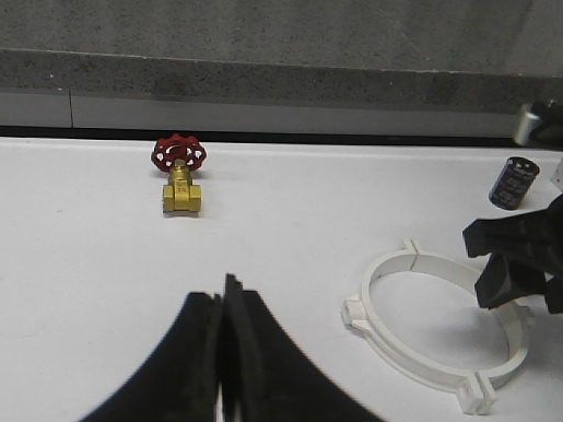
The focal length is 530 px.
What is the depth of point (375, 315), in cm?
39.7
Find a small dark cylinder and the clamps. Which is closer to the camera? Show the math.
Small dark cylinder: pixel (515, 180), depth ≈ 52.5 cm
Clamps: pixel (407, 353), depth ≈ 37.4 cm
Depths: 37.4 < 52.5
Answer: clamps
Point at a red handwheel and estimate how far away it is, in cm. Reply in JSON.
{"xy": [179, 149], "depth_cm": 50.6}
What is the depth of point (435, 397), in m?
0.368
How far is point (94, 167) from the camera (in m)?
0.531
